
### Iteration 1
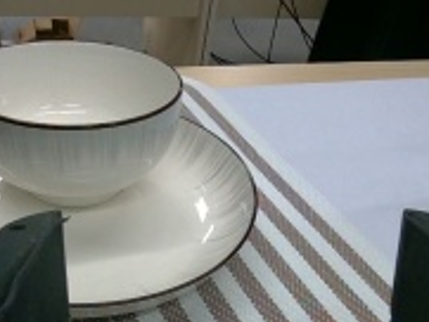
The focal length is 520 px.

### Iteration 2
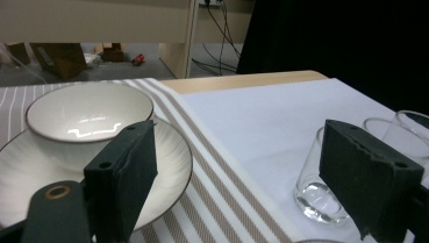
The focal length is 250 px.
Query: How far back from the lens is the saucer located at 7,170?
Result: 23.4 cm
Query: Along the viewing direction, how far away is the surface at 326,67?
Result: 141.4 cm
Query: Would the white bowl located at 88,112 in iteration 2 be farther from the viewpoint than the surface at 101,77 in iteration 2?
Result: no
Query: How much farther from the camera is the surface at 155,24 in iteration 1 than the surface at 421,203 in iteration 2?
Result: 216.0 cm
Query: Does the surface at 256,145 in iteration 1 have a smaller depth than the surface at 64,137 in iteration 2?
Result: no
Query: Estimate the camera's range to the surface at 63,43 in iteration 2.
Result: 162.0 cm
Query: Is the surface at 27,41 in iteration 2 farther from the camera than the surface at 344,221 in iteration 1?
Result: yes
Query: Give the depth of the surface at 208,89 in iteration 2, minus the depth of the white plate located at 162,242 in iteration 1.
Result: 26.0 cm
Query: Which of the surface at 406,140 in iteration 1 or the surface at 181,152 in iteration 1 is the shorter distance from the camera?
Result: the surface at 181,152 in iteration 1
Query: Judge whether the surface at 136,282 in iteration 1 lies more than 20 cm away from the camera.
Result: yes
